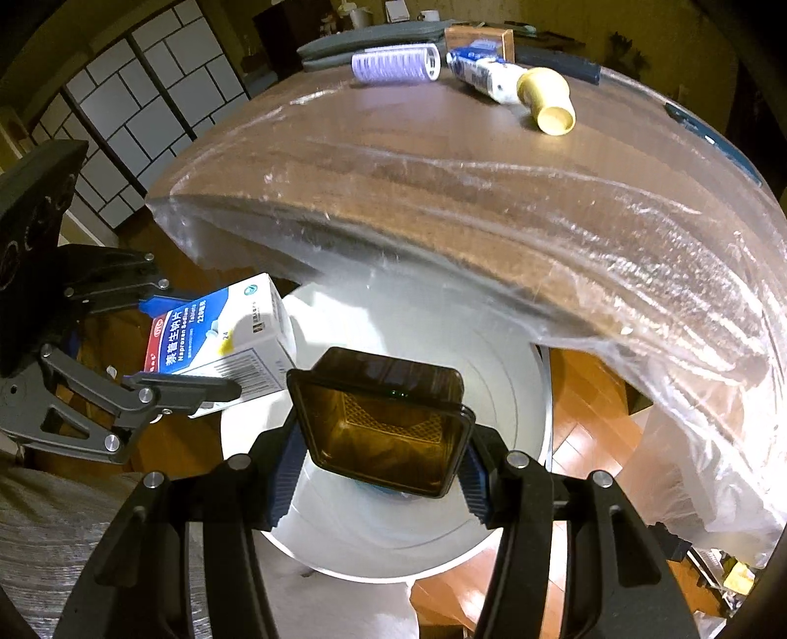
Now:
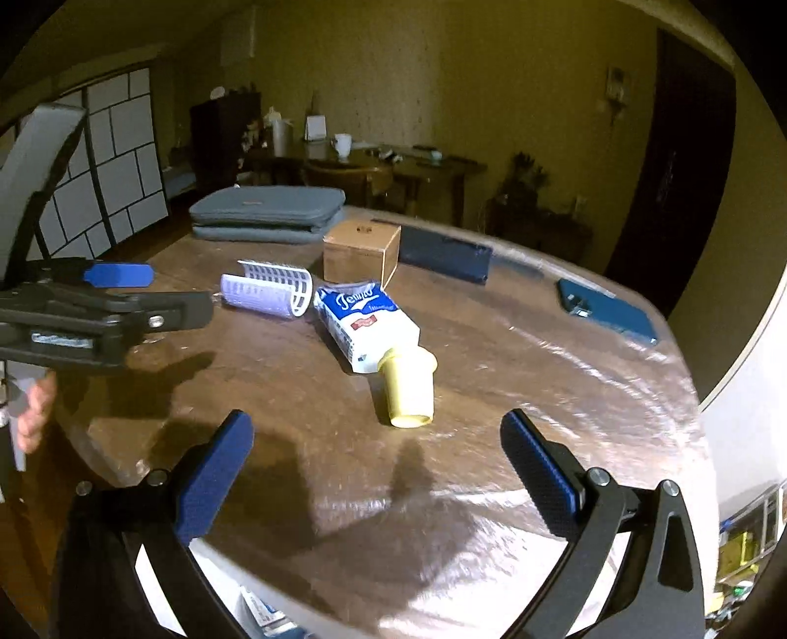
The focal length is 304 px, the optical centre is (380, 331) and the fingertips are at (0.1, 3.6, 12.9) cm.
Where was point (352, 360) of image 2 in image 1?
[492, 89]
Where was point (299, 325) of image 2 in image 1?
[434, 86]
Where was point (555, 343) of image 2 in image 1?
[671, 133]
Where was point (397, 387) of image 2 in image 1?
[538, 91]
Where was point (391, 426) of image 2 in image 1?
[540, 132]
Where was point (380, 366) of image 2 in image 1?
[519, 86]
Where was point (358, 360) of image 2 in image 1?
[498, 88]
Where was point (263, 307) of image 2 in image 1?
[397, 74]
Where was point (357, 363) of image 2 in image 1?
[497, 90]
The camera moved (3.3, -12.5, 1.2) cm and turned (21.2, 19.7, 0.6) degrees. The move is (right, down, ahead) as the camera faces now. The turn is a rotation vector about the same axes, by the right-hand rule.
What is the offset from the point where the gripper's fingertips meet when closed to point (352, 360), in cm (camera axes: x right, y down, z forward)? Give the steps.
Match in image 1: (492, 89)
Lens distortion: too large to triangulate
Depth: about 21.3 cm
Right of the camera = (x - centre x) * depth / focal length = (352 - 380) * 21.3 / 304 = -2.0 cm
Down from the camera = (y - centre y) * depth / focal length = (360 - 331) * 21.3 / 304 = 2.0 cm
Offset = (right, down, depth) - fingertips = (-2.0, 2.0, 21.3) - (0.1, 3.6, 12.9) = (-2.1, -1.6, 8.4) cm
Would the fingertips close on that exact spot? no
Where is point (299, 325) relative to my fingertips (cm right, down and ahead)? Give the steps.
Match in image 1: (434, 86)
Lens distortion: too large to triangulate
Depth: about 26.0 cm
Right of the camera: about -7.1 cm
Down from the camera: about -0.5 cm
Offset = (right, down, depth) - fingertips = (-7.1, -0.5, 26.0) - (0.1, 3.6, 12.9) = (-7.2, -4.1, 13.1) cm
Would the fingertips close on that exact spot? no
